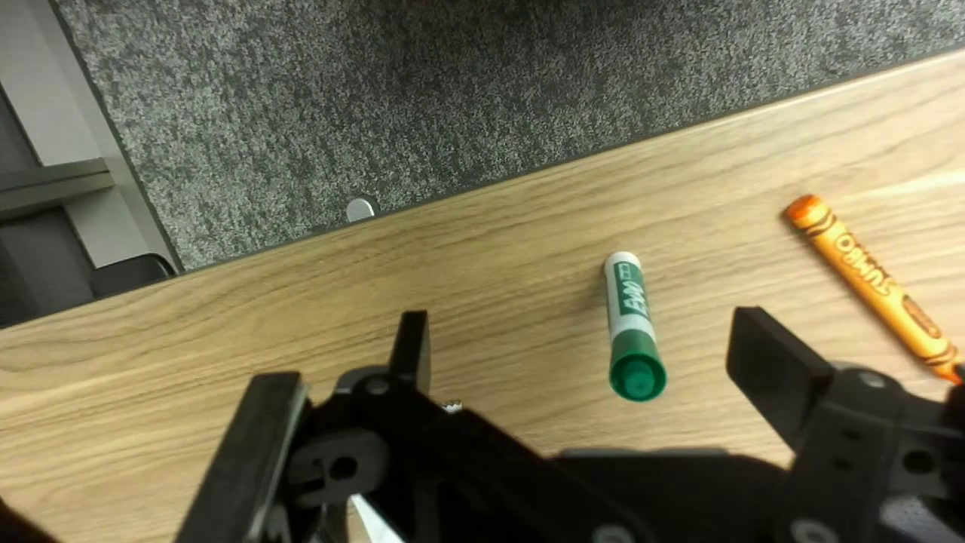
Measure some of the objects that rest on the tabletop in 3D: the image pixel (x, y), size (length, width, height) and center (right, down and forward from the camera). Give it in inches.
1. green dry-erase marker: [638, 373]; [1.0, 0.7, 4.7]; [2.5, 0.6, 9.5] in

